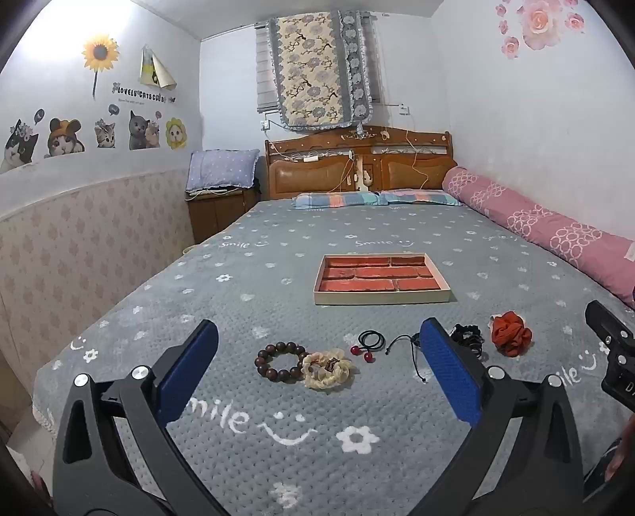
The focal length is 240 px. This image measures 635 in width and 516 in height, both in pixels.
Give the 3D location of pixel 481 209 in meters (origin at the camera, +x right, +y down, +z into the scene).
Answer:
(1.065, -0.284, 1.320)

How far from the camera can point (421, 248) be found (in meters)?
0.88

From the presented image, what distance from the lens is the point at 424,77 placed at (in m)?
1.79

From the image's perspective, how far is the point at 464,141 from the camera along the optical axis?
173.0 centimetres

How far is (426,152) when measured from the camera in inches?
80.05

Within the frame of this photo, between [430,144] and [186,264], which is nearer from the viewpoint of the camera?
[186,264]

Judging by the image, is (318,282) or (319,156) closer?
(318,282)

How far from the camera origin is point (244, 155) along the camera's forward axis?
6.693 ft

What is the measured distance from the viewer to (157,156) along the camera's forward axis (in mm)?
1553

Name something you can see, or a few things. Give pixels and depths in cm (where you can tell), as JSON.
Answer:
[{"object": "black scrunchie", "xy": [468, 337], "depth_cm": 40.3}, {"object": "wooden nightstand", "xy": [218, 210], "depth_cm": 201.8}, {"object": "wooden headboard", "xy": [356, 166], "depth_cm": 206.0}, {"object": "brown bead bracelet", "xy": [280, 362]}, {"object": "cream scrunchie", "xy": [326, 369], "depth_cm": 36.6}, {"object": "shallow tray", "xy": [381, 298], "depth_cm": 55.1}]

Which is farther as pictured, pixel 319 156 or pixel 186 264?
pixel 319 156

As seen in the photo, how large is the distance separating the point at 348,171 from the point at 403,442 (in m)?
2.08

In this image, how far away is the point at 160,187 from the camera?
1631 millimetres

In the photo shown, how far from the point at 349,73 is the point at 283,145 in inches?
37.90

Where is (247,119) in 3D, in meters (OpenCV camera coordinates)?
(-0.697, -1.332, 2.115)

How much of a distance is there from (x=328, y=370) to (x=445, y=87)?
264.6 cm

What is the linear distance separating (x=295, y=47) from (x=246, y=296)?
2372 millimetres

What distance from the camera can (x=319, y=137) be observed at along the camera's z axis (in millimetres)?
2103
